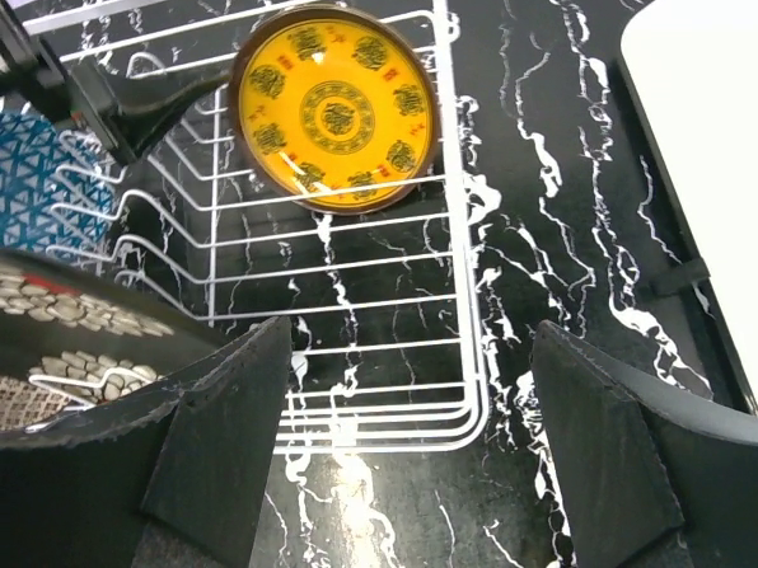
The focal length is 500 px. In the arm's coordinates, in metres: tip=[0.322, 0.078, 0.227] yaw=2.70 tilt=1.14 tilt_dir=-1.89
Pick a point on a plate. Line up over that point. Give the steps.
Plate: at (332, 97)
Spot straight below the gripper: (486, 368)
Offset right in the image ≈ -0.093 m
Offset up in the image ≈ 0.187 m
Image right, in the arm's axes = (cos(yaw), sin(yaw)) = (cos(2.70), sin(2.70)) = (-0.904, 0.427)
Image up, in the arm's axes = (-sin(yaw), cos(yaw)) = (-0.427, -0.904)
Move = offset right · image right + offset up · image up = -0.093 · (-0.904, 0.427) + 0.187 · (-0.427, -0.904) = (0.004, -0.209) m
Target = tip + move = (0.322, 0.078) + (0.004, -0.209) = (0.326, -0.131) m
Distance to move = √(0.004² + (-0.209)²) = 0.209 m
Lined up before moving (within 0.02 m)? 0.209 ≥ 0.02, so no
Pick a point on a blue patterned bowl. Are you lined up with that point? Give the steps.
Blue patterned bowl: at (34, 151)
Spot straight below the gripper: (486, 368)
Offset right in the image ≈ -0.353 m
Offset up in the image ≈ 0.177 m
Image right, in the arm's axes = (cos(yaw), sin(yaw)) = (cos(2.70), sin(2.70)) = (-0.904, 0.427)
Image up, in the arm's axes = (-sin(yaw), cos(yaw)) = (-0.427, -0.904)
Move = offset right · image right + offset up · image up = -0.353 · (-0.904, 0.427) + 0.177 · (-0.427, -0.904) = (0.244, -0.311) m
Target = tip + move = (0.322, 0.078) + (0.244, -0.311) = (0.566, -0.233) m
Distance to move = √(0.244² + (-0.311)²) = 0.395 m
Lined up (within 0.02 m)? 0.395 ≥ 0.02, so no
